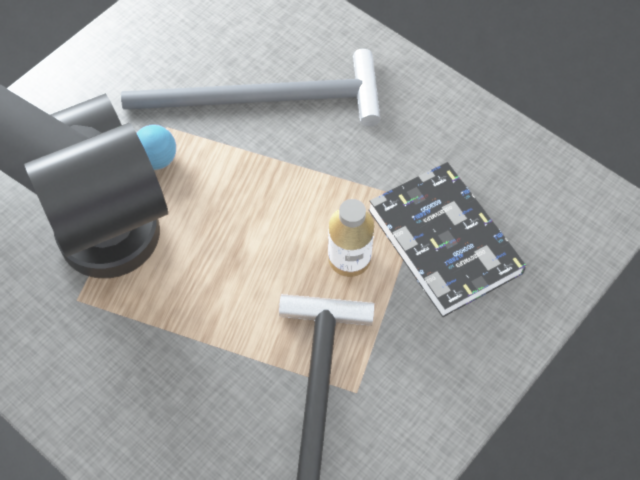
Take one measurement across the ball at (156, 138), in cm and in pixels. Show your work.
Physical span ≈ 5.2 cm
Edges: (150, 125), (168, 163)
Apparent span = sqrt((168 - 150)^2 + (163 - 125)^2) = 42 px
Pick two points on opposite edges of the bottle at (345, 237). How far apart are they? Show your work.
Physical span ≈ 4.9 cm
Edges: (329, 236), (372, 239)
Apparent span = sqrt((372 - 329)^2 + (239 - 236)^2) = 43 px
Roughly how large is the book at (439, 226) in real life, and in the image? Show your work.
Physical span ≈ 17.3 cm
Edges: (408, 181), (486, 293)
Apparent span = sqrt((486 - 408)^2 + (293 - 181)^2) = 136 px
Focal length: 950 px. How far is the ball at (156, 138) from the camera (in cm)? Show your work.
Depth = focal length * physical span / apparent span = 950 * 5.2 / 42 = 117.6 cm
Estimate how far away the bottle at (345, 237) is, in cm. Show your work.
Depth = focal length * physical span / apparent span = 950 * 4.9 / 43 = 108.3 cm
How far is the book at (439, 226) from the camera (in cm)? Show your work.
Depth = focal length * physical span / apparent span = 950 * 17.3 / 136 = 120.8 cm
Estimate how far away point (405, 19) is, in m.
2.459
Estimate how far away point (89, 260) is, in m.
1.128
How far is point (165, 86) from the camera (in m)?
1.297
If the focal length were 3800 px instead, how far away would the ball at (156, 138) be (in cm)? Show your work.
Depth = focal length * physical span / apparent span = 3800 * 5.2 / 42 = 470.5 cm
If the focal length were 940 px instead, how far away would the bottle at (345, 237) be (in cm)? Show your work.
Depth = focal length * physical span / apparent span = 940 * 4.9 / 43 = 107.1 cm
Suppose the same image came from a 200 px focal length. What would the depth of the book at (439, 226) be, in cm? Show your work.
Depth = focal length * physical span / apparent span = 200 * 17.3 / 136 = 25.4 cm
